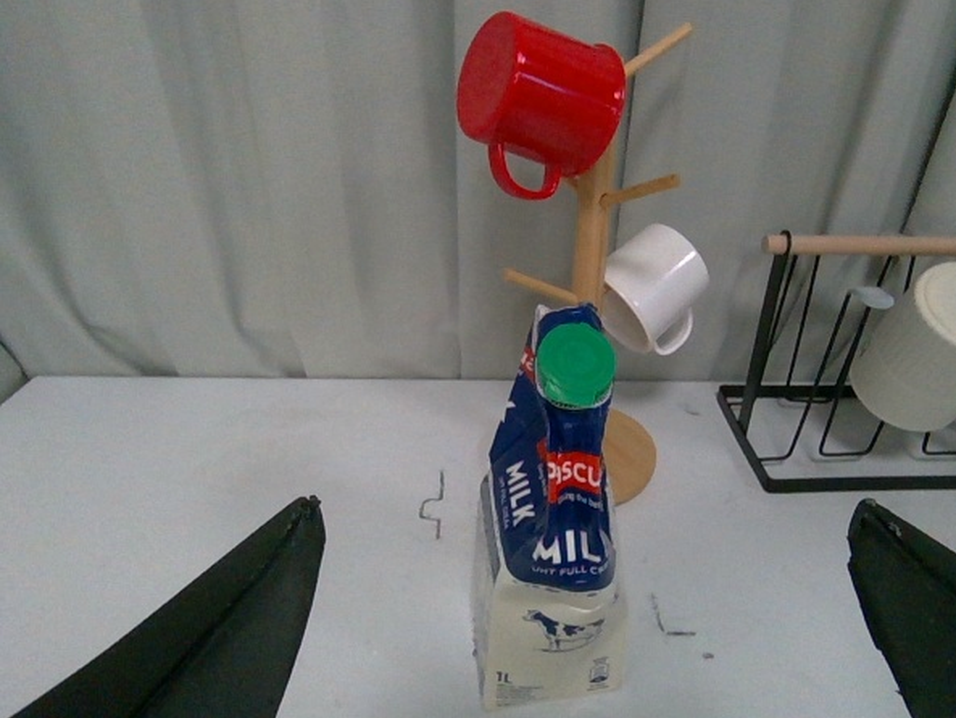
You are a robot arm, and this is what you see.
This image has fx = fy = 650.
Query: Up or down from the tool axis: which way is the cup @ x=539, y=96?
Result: up
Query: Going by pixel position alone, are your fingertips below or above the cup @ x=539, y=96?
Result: below
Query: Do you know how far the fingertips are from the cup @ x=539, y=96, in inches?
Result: approx. 10.8 inches
